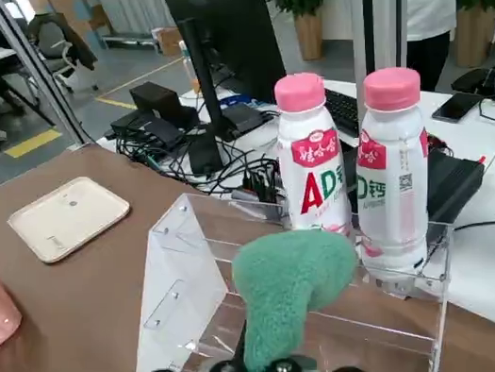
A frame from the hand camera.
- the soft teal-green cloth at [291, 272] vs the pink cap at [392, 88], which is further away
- the pink cap
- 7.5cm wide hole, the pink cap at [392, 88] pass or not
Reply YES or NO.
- YES
